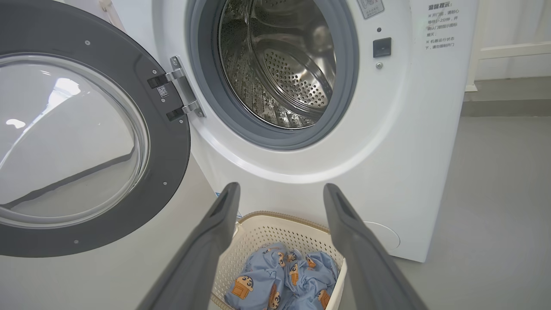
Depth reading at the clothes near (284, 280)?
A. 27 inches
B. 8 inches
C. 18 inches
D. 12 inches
C
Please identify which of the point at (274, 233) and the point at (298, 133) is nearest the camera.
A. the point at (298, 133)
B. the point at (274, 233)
A
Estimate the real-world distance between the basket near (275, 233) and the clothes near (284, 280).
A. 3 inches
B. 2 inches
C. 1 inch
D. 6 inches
D
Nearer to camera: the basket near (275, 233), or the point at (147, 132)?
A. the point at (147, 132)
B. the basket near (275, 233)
A
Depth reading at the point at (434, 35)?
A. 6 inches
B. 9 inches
B
